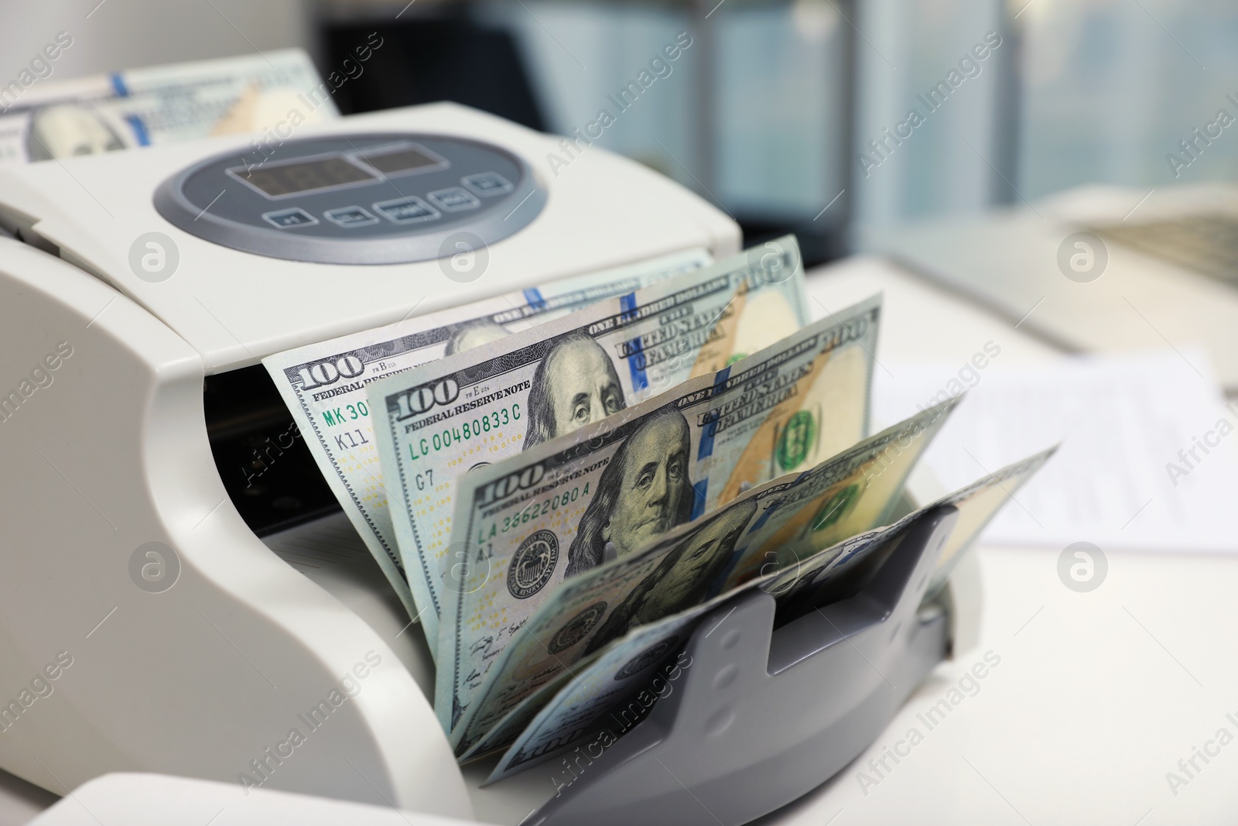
For this image, determine the depth of the gray oval control panel located at (356, 200). I need it in m. Number only.
Answer: 0.534
wondering how long the gray oval control panel located at (356, 200) is
I need it in m. Number only.
Answer: 0.130
